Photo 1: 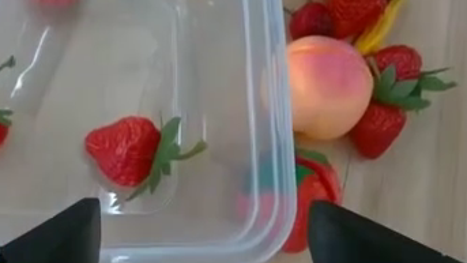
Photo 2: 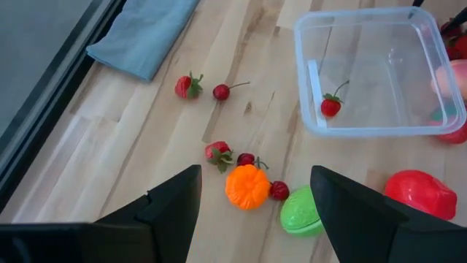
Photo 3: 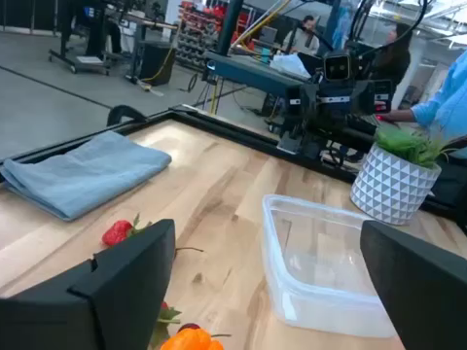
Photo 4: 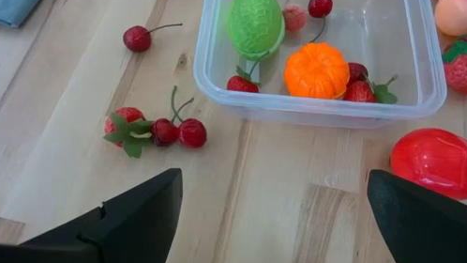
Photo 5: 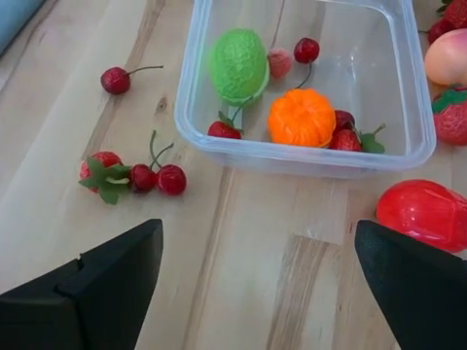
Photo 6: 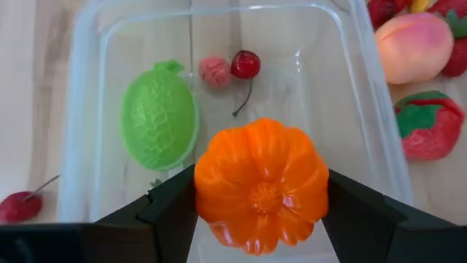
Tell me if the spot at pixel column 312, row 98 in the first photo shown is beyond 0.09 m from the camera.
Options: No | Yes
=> Yes
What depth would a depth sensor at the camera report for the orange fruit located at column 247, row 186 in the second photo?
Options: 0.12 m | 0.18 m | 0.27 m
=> 0.27 m
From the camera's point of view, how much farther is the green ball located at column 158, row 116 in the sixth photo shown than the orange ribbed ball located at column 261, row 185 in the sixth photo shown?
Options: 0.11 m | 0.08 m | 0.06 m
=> 0.06 m
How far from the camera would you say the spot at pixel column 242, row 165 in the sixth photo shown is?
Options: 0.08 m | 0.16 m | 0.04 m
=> 0.08 m
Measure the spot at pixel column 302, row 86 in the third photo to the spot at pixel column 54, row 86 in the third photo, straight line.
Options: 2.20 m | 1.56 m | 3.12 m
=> 3.12 m
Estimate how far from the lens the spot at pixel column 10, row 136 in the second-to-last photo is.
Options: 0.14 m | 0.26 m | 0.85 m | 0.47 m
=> 0.26 m
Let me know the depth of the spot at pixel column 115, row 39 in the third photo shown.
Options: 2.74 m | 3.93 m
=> 3.93 m
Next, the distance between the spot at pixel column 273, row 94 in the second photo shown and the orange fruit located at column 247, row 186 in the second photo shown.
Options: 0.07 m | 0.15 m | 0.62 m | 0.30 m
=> 0.15 m
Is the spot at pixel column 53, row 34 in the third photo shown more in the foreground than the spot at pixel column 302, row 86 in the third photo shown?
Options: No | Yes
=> No
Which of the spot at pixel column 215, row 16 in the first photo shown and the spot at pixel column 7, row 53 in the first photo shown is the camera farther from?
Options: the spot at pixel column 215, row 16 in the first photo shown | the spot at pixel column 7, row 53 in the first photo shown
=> the spot at pixel column 215, row 16 in the first photo shown
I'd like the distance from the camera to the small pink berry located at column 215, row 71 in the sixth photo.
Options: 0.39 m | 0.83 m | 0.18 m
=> 0.18 m
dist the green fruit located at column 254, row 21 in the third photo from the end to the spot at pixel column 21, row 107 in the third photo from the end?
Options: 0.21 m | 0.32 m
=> 0.21 m
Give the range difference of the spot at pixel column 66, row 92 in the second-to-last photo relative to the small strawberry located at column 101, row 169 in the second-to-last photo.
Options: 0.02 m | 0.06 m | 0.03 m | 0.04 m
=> 0.06 m
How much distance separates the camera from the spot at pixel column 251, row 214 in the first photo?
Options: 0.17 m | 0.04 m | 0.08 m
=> 0.17 m
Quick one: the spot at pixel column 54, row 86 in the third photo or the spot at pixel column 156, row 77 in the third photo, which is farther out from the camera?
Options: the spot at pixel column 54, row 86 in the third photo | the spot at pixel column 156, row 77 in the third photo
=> the spot at pixel column 156, row 77 in the third photo
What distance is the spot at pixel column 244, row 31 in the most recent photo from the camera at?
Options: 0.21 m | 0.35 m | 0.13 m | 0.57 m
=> 0.21 m
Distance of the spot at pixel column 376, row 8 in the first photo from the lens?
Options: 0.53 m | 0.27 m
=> 0.27 m
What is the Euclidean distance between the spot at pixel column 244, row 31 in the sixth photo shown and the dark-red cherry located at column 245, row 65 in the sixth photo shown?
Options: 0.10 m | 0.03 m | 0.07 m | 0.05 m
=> 0.05 m
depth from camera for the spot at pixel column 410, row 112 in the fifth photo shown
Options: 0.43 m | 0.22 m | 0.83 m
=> 0.22 m
